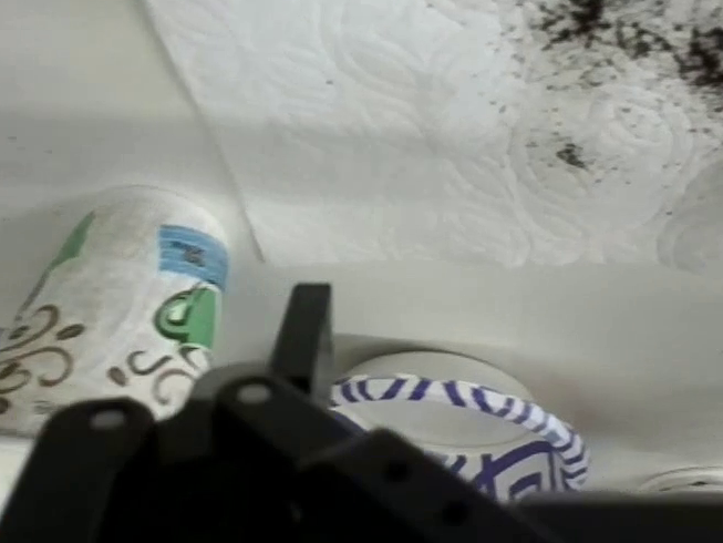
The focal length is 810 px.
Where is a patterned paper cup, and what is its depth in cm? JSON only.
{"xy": [435, 396], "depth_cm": 34.0}
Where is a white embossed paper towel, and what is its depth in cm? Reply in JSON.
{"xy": [705, 54], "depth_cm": 23.5}
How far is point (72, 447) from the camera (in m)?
0.101
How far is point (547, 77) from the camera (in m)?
0.248
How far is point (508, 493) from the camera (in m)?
0.432
